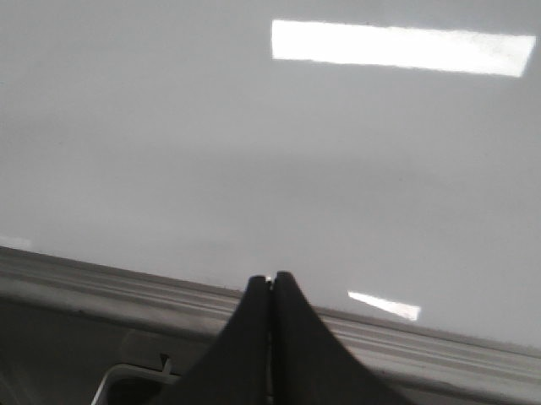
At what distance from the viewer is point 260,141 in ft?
0.706

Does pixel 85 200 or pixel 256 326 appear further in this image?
pixel 85 200

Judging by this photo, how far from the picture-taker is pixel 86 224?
0.223 m

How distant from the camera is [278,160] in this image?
0.702 feet

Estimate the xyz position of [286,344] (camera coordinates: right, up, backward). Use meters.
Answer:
(0.003, -0.029, -0.081)

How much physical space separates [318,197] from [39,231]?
150mm

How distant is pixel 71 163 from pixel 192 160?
0.218 feet

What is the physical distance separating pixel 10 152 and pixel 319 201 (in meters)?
0.170

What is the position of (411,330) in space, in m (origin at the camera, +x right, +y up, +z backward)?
(0.067, -0.067, -0.203)

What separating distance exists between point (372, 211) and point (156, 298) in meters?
0.119

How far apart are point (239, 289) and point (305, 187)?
6.4 centimetres

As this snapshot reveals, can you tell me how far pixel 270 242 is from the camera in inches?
8.47

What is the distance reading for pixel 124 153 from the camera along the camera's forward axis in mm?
223

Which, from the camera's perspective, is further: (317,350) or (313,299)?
(313,299)

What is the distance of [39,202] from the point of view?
0.737ft

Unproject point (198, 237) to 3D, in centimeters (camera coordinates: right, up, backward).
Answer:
(-4.0, -2.3, -21.9)

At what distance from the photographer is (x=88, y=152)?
22.5cm

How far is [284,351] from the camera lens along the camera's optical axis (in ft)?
0.266

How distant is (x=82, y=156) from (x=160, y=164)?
1.71 inches

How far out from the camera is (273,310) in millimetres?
95
